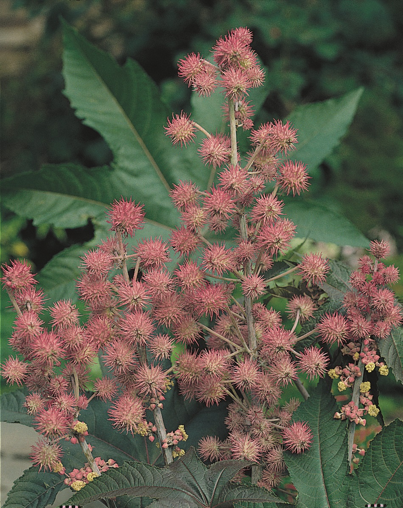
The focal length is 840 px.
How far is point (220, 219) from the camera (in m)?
0.680
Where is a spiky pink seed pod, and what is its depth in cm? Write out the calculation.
Pixel: (127, 413)
Endpoints: (121, 430), (132, 397)
Size in the image = √((132 - 121)² + (430 - 397)²) = 35 px
True size ≈ 2.8 cm
Distance = focal length × true size / size in the image = 840 × 2.8 / 35 = 67.2 cm
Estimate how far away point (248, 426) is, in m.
0.713
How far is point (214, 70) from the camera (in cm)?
70.5
